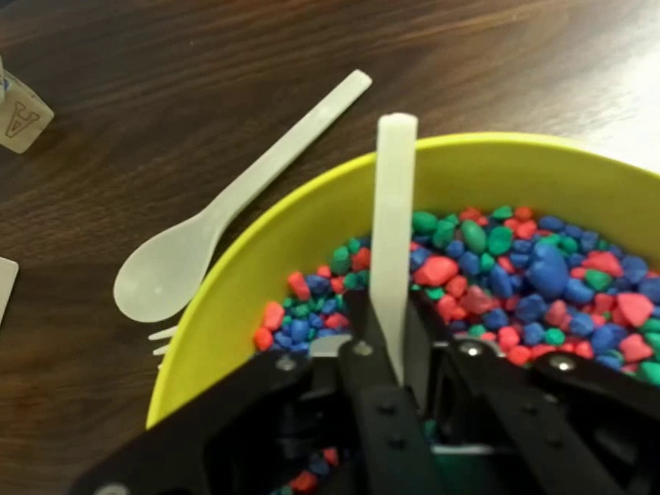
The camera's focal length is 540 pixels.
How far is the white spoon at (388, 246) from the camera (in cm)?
15.2
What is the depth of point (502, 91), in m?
0.218
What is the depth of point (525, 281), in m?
0.176
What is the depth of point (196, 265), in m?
0.232
